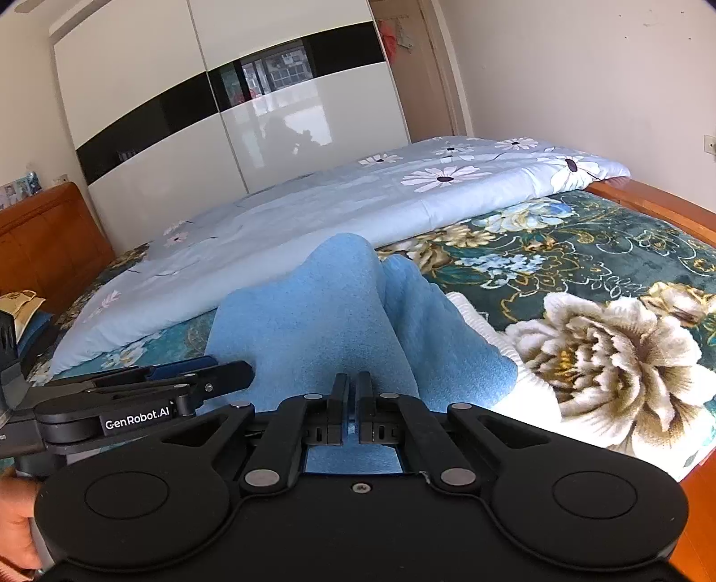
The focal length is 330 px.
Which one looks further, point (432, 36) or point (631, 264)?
point (432, 36)

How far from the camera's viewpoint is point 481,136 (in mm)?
2963

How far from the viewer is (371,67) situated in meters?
1.664

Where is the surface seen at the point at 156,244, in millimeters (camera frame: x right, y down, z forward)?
(-909, -214, 1305)

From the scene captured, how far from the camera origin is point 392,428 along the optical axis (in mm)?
89

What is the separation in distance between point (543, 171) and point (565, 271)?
1.082 ft

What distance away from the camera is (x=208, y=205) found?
187.3cm

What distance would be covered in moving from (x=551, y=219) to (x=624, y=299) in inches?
9.92

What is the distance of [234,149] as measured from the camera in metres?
1.770

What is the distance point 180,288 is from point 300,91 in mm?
1563

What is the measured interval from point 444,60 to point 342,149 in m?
2.065

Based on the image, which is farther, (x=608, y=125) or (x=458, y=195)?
(x=608, y=125)

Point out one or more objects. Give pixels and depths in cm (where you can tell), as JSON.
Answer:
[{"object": "wardrobe", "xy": [223, 111], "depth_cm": 165.6}, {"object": "white ribbed cuff", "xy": [514, 354]}, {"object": "wooden headboard", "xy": [44, 241]}, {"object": "blue garment", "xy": [313, 322]}]

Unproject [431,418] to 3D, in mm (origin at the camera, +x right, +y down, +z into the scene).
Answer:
(19, 33, 80)

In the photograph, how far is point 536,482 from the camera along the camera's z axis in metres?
0.050

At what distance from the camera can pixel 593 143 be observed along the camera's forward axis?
1.562 m

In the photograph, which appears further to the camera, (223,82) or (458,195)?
(223,82)

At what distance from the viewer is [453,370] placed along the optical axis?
14.9cm
